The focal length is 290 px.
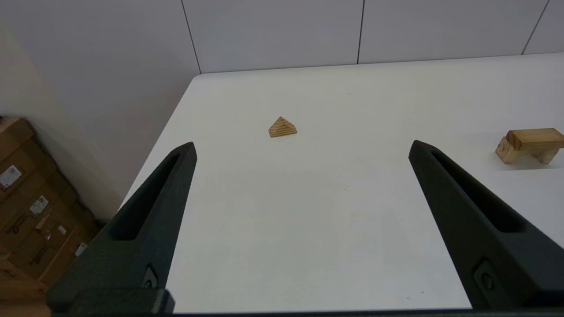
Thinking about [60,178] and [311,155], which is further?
[60,178]

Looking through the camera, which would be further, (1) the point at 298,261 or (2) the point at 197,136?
(2) the point at 197,136

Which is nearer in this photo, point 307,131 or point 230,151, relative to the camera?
point 230,151

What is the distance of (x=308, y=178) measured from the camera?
41.8 cm

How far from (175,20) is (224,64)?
142 mm

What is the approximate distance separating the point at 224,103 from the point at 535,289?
0.587 m

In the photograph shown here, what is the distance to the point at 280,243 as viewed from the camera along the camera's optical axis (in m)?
0.338

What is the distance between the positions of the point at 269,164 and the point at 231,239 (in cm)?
14.1

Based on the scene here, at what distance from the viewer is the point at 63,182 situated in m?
1.065

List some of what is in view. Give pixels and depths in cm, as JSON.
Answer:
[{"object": "triangular building block", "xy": [282, 127], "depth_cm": 49.6}, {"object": "rectangular building block", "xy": [535, 137], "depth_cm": 38.8}, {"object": "arched building block", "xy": [506, 152], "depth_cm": 40.7}]

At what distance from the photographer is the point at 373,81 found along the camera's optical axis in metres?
0.636

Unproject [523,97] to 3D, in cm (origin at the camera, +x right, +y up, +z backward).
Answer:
(46.9, 12.8, -55.7)

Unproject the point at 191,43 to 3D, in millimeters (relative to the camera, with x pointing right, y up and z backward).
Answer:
(-228, 285, -676)

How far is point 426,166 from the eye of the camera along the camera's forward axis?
0.110 metres

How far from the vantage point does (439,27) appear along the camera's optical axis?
65.7cm

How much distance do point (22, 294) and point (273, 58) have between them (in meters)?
1.230

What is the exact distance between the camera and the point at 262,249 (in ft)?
1.094

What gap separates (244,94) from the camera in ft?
2.035
